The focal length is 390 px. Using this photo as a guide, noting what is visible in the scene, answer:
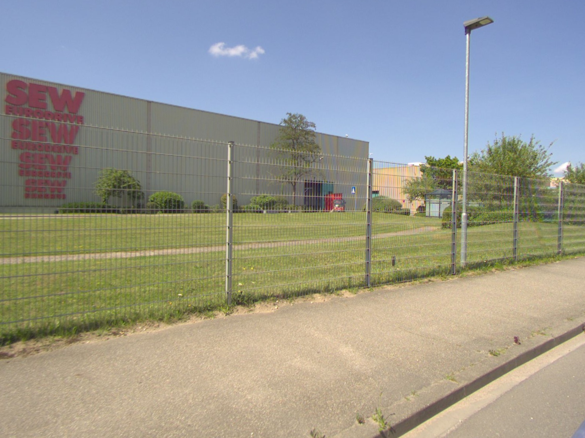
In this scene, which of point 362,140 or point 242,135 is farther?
point 362,140

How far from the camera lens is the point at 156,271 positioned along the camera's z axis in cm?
645

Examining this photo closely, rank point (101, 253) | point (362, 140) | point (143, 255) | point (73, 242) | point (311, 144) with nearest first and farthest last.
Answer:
point (143, 255)
point (101, 253)
point (73, 242)
point (311, 144)
point (362, 140)

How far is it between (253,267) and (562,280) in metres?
5.95

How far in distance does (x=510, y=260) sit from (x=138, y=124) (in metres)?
41.9

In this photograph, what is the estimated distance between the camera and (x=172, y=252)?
379 inches

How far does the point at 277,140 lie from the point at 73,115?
2573 centimetres

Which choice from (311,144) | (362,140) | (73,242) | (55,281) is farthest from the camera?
(362,140)

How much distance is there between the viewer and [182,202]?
43.8 meters

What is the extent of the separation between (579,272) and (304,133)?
43.6m

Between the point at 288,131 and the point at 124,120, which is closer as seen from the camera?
the point at 124,120

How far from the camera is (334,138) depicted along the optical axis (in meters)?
62.9

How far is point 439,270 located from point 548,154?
17.7 meters

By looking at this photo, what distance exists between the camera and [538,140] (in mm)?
20977

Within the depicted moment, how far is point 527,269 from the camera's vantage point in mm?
8624

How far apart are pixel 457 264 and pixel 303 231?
942cm

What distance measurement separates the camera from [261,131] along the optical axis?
5368cm

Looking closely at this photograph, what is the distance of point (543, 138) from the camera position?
20.9 metres

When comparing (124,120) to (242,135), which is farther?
(242,135)

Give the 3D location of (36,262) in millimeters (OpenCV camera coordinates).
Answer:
(-4788, 771, 7399)

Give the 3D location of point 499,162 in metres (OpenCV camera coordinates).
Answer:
(11.06, -2.91, 20.80)

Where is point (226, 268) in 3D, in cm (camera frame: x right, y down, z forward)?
(-118, 85, 706)

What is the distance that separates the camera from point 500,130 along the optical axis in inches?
871
